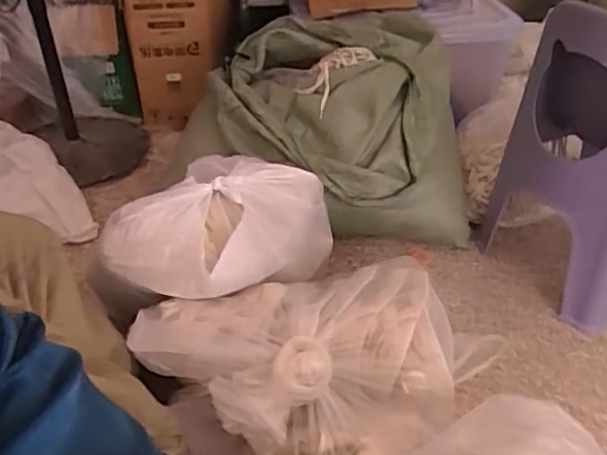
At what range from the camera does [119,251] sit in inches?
35.74

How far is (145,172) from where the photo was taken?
5.189 ft

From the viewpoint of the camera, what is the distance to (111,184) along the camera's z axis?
1527 millimetres

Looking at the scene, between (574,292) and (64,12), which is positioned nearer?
(574,292)

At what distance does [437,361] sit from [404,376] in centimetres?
5.1

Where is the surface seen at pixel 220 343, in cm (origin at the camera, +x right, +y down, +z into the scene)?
(-11.9, 16.8, 86.3)

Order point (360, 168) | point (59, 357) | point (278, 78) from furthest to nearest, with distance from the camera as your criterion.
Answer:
point (278, 78)
point (360, 168)
point (59, 357)

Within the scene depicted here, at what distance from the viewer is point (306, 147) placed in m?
1.21

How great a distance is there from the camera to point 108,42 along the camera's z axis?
1.83 metres

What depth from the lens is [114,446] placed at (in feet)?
0.98

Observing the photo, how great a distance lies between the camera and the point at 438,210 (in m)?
1.29

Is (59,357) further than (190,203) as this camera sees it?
No

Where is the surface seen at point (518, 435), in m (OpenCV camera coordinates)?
(0.215, 0.209, 0.585)

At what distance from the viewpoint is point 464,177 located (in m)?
1.33

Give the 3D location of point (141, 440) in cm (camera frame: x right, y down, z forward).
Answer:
(-8.4, 11.0, 31.2)

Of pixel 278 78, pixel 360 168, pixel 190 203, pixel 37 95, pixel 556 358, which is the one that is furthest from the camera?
pixel 37 95

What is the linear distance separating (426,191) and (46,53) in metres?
1.25

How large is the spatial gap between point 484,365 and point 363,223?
406 millimetres

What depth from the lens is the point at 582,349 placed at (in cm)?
107.7

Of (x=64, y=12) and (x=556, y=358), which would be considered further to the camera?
(x=64, y=12)

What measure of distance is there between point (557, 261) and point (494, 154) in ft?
0.91

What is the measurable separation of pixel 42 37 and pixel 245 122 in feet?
2.91

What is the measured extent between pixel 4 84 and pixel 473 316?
1.48 metres
